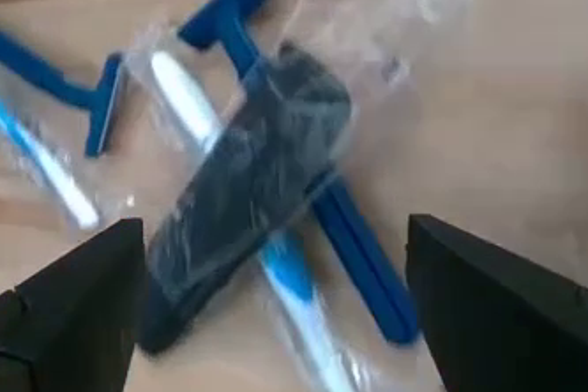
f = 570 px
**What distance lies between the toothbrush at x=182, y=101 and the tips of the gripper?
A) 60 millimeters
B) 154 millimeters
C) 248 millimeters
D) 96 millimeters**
D

